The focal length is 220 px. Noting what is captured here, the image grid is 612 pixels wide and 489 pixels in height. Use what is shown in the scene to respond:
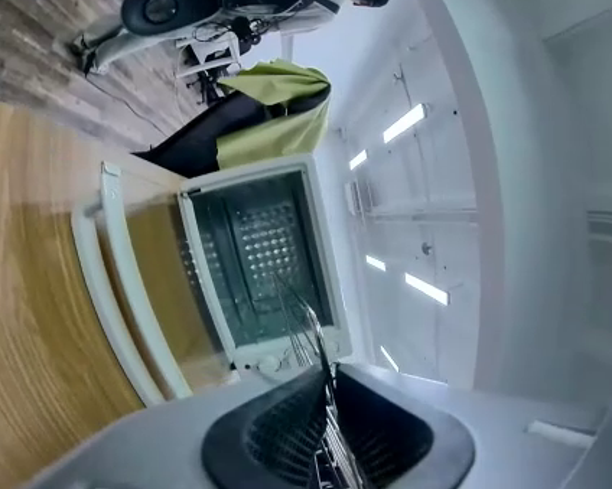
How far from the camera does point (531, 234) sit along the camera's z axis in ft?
3.273

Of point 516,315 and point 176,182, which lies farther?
point 516,315

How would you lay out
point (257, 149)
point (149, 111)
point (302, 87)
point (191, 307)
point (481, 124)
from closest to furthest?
1. point (191, 307)
2. point (302, 87)
3. point (257, 149)
4. point (481, 124)
5. point (149, 111)

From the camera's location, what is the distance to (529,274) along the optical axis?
1023mm

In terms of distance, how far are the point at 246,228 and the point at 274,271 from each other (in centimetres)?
14.8

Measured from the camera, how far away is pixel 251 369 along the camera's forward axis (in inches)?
16.48

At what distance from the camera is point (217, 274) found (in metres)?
0.448

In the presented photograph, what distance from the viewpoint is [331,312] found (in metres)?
0.425

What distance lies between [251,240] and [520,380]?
7.388 ft

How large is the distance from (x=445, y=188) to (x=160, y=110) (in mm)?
3682

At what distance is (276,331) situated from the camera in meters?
0.464

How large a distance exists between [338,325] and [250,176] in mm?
334

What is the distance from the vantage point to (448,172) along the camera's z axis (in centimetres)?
273.6

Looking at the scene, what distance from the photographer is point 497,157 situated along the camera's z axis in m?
0.943

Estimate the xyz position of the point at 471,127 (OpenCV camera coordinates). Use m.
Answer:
(0.999, -0.754, 1.055)

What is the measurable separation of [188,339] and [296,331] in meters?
0.216

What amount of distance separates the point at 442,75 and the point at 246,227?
332.7 cm

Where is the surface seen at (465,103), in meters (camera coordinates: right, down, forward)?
(0.961, -0.911, 1.031)

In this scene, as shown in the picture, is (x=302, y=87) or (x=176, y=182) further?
(x=302, y=87)

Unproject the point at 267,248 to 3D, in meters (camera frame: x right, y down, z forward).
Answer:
(-0.109, 0.012, 0.623)

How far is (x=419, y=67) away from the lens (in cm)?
246.5

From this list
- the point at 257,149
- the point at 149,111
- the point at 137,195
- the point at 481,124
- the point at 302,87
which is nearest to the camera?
the point at 137,195

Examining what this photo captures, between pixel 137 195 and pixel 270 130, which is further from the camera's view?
pixel 270 130
